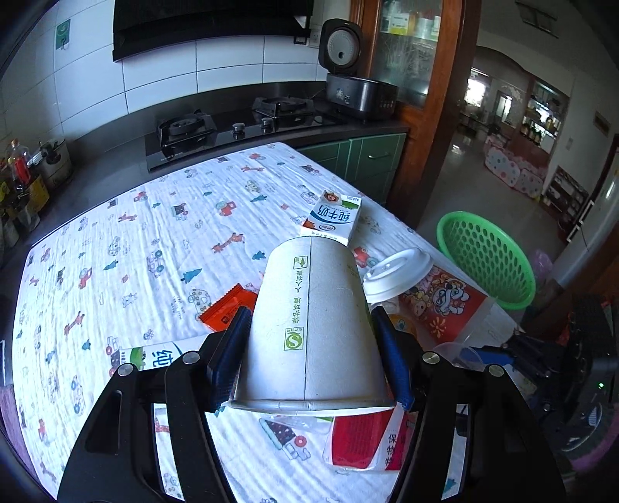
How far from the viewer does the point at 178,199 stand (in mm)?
403

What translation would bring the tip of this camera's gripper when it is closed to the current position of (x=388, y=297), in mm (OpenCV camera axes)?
(76, 12, 94)

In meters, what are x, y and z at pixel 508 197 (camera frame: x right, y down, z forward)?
(2.693, -0.708, 2.369)

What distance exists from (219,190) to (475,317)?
1.482ft

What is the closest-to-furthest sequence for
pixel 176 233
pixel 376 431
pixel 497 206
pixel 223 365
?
pixel 223 365 < pixel 376 431 < pixel 176 233 < pixel 497 206

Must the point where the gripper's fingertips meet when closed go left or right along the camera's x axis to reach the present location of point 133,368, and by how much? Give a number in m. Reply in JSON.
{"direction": "left", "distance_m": 0.062}

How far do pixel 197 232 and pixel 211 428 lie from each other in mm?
278

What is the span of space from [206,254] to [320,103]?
1.090 m

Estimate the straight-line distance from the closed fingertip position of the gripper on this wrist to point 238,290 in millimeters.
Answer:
143

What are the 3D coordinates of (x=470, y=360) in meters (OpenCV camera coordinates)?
(0.146, 0.102, 0.166)

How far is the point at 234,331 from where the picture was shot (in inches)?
3.43

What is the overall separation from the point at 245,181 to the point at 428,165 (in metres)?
1.021

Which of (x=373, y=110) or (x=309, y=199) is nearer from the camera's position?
(x=309, y=199)

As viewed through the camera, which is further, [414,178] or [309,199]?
[414,178]

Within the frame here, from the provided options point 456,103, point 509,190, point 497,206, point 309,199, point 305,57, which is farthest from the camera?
point 509,190

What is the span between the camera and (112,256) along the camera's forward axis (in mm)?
292

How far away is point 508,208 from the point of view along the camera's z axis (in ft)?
7.044

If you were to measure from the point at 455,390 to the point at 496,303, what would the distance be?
0.342 meters

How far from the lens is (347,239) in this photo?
299 mm

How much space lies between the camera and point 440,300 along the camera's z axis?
21.6 centimetres

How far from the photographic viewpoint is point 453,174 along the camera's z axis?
2.490 meters

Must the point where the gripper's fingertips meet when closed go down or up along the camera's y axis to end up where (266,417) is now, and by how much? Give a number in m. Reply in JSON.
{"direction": "down", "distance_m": 0.122}

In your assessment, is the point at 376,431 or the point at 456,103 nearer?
the point at 376,431

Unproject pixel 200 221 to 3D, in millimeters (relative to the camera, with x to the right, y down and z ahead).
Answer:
(-182, -46, 361)

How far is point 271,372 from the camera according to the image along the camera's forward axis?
0.073m

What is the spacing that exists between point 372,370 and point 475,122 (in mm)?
6271

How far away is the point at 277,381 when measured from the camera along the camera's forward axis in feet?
0.229
